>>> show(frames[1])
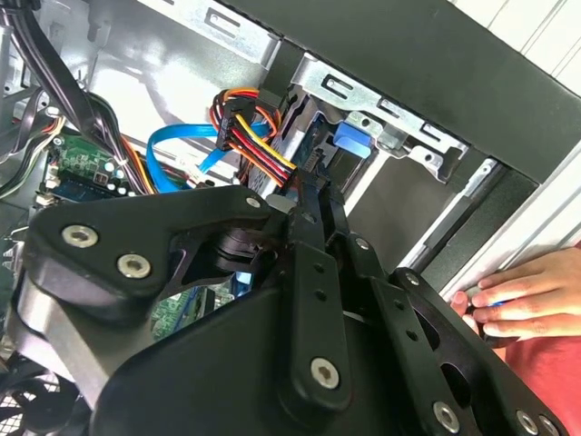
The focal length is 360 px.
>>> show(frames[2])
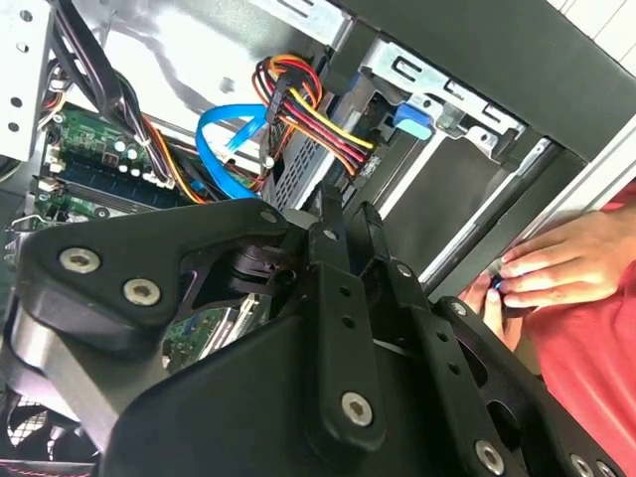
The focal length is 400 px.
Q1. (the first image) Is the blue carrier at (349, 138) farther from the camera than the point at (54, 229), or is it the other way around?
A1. the blue carrier at (349, 138)

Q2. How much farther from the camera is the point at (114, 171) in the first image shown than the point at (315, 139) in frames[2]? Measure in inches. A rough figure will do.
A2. 5 inches

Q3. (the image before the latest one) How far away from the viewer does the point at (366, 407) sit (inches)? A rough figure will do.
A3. 3 inches

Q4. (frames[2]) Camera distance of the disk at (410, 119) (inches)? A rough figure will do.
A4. 7 inches

